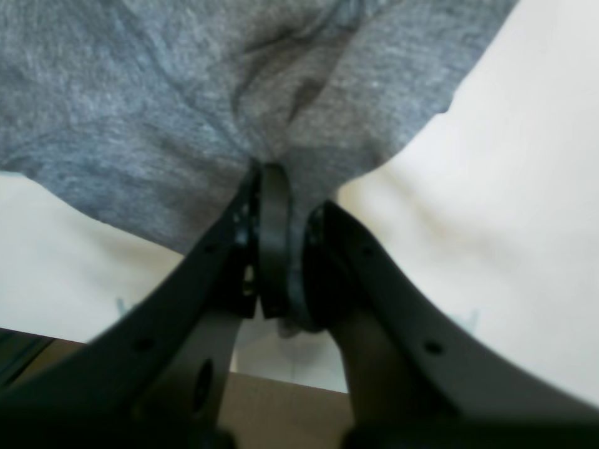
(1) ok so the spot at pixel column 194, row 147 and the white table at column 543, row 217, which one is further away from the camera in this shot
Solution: The white table at column 543, row 217.
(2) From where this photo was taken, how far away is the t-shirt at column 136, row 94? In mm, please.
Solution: 120 mm.
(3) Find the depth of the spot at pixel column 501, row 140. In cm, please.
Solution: 14.3 cm.
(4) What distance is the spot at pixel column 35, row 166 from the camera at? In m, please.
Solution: 0.126 m.
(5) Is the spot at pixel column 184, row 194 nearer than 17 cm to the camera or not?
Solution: Yes.
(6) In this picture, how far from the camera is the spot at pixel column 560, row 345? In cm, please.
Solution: 17.9 cm.
